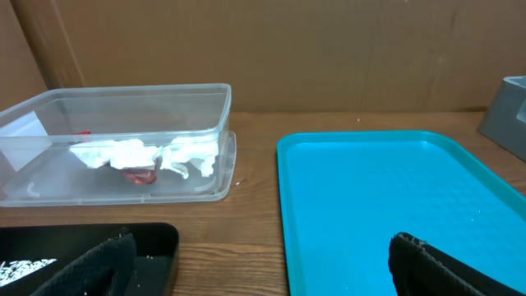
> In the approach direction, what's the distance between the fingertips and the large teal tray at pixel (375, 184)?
The large teal tray at pixel (375, 184): 252 millimeters.
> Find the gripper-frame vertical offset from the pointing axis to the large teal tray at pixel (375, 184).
The gripper should go 143 millimeters down.
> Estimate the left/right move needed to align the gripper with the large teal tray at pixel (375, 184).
Around 160 millimeters right.
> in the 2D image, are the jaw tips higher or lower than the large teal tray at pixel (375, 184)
In the 2D image, the jaw tips appear lower than the large teal tray at pixel (375, 184).
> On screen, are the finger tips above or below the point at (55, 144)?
In the photo, the finger tips are below the point at (55, 144).
